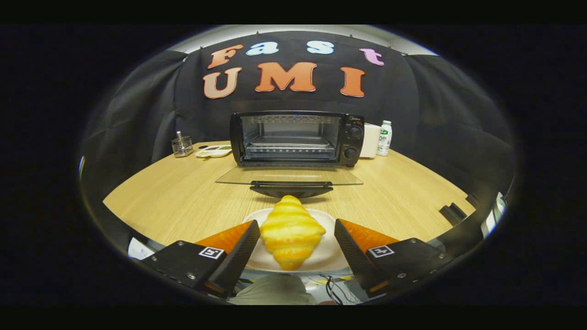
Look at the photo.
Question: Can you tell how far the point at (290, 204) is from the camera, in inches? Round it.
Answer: 8 inches.

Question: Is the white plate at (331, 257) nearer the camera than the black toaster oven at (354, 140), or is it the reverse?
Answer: The white plate.

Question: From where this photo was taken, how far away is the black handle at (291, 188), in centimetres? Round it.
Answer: 26 centimetres.

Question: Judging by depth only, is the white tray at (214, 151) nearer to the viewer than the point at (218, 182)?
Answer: No.

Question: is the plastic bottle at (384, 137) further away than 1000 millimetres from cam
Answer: No.

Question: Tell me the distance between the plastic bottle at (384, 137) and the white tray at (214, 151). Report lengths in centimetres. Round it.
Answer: 74 centimetres.

